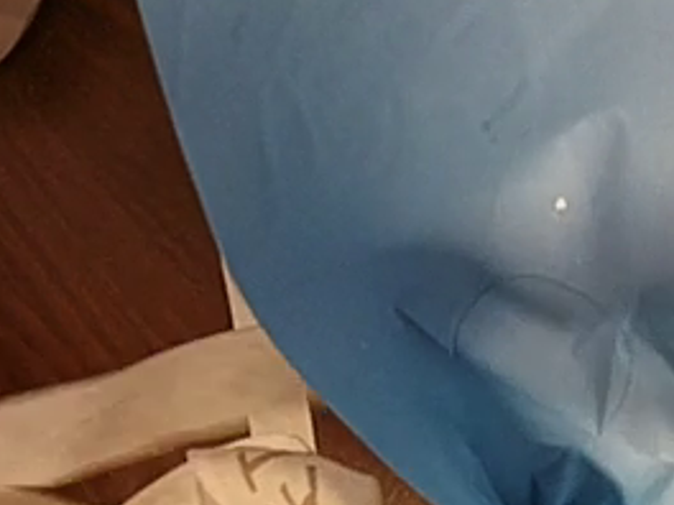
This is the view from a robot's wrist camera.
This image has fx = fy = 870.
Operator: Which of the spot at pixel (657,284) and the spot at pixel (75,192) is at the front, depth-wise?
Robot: spot at pixel (657,284)
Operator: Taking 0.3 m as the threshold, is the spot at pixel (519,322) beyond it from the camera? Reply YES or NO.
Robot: NO
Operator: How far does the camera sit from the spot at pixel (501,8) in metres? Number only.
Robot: 0.111
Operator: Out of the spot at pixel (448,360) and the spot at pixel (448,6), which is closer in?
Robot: spot at pixel (448,6)
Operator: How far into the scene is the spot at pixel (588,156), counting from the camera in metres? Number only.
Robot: 0.131
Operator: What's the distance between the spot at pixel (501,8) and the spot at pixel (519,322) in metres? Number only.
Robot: 0.057
